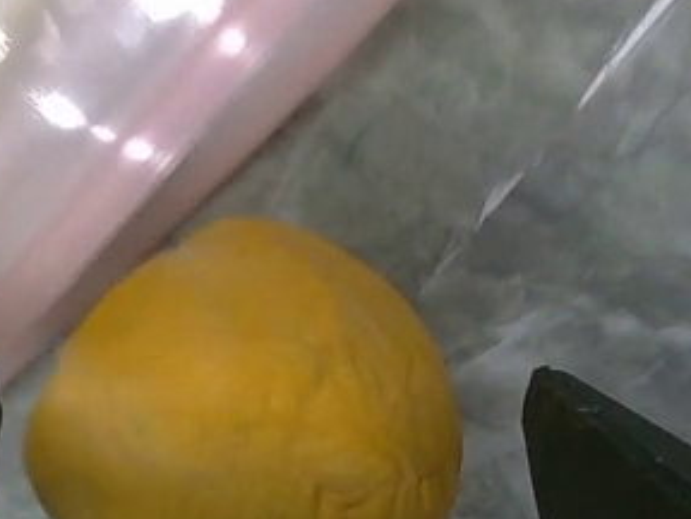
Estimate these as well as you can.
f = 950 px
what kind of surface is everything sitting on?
grey marbled surface
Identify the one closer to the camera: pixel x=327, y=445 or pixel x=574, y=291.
That's pixel x=327, y=445.
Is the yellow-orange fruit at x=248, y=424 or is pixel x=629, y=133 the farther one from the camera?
I think pixel x=629, y=133.
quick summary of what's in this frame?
A wrinkled yellow-orange fruit-like object sits on a grey marbled surface beside a shiny pinkish translucent item, with a dark pointed shape at the lower right.
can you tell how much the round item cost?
No, I can't tell its price from a photo.
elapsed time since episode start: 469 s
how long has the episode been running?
469 s
